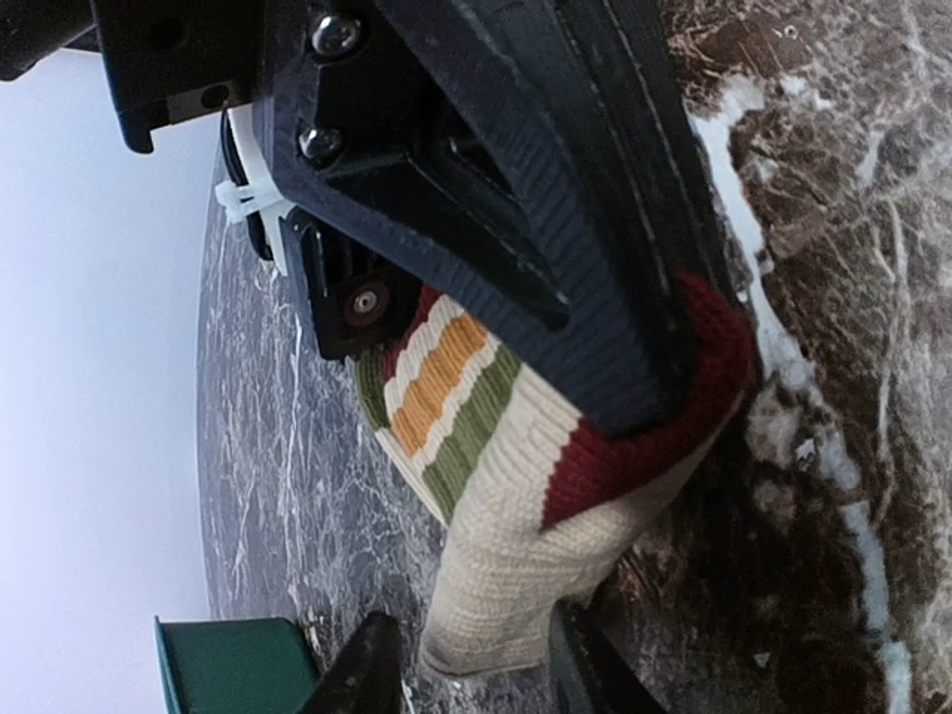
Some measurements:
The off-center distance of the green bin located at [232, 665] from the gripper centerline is 12 cm left.
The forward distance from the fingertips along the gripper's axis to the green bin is 7 cm.
